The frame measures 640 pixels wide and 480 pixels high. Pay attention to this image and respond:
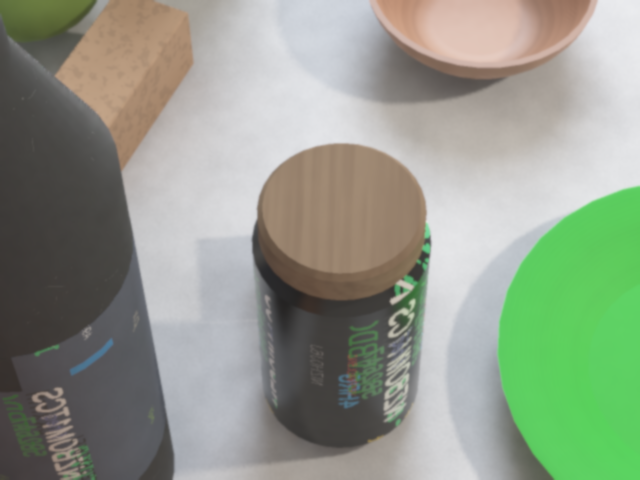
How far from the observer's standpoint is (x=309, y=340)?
20.91 inches

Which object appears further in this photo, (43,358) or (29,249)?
(43,358)

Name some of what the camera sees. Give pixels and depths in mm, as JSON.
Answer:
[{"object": "jar", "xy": [341, 292], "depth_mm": 506}]

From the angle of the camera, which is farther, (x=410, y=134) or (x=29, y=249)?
(x=410, y=134)

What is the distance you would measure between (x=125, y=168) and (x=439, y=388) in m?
0.171

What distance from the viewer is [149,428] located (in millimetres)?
537

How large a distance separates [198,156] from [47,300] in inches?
9.94

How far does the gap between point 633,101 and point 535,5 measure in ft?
0.219

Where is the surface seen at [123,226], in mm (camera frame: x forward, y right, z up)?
(453, -57, 4)

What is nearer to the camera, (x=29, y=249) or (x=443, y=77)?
(x=29, y=249)

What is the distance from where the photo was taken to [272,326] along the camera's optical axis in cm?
54.2

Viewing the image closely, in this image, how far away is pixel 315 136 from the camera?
68.6 centimetres

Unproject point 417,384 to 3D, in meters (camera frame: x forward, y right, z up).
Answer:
(0.599, 0.037, -0.055)

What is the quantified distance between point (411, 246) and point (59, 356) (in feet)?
0.399

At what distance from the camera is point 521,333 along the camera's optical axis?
611 millimetres

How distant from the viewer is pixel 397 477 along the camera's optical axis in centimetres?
59.3

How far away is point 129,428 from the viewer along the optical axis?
52.0 centimetres

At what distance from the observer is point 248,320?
633 mm
